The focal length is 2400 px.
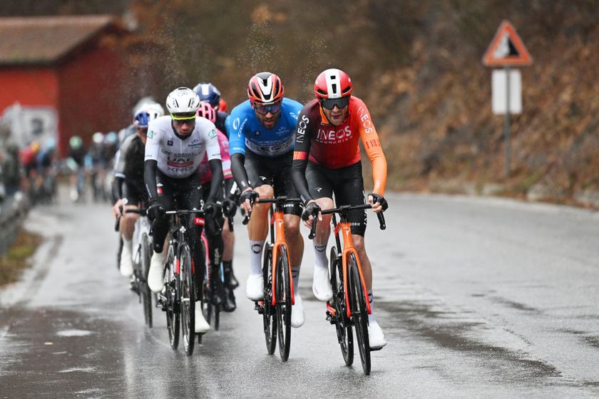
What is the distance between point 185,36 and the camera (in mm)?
61219

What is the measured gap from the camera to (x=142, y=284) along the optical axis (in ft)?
73.0

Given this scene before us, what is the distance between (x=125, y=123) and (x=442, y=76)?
12.9m

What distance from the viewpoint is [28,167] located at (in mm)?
69125

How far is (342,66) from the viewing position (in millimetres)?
75062

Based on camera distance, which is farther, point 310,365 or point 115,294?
point 115,294

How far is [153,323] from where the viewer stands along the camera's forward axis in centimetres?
2187

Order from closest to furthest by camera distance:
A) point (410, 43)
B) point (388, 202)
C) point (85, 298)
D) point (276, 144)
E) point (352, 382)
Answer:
point (352, 382) < point (276, 144) < point (85, 298) < point (388, 202) < point (410, 43)

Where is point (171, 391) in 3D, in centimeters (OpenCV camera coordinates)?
(-79, 119, 1488)

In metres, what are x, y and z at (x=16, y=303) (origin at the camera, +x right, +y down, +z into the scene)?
(-3.04, 1.12, 25.72)

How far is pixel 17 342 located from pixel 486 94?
40.6 metres

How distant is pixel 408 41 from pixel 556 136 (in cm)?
2276

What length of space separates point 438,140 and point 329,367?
44.5 metres

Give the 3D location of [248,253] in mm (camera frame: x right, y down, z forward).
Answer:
(-716, 761, 33719)

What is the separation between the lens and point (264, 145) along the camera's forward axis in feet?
61.5

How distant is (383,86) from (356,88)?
255 centimetres

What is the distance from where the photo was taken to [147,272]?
22.1m

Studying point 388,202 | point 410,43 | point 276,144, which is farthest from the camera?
point 410,43

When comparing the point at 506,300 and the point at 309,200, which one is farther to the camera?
the point at 506,300

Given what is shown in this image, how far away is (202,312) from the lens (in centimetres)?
1937

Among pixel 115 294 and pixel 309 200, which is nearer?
pixel 309 200

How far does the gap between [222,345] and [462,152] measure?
1533 inches

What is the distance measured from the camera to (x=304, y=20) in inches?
2911
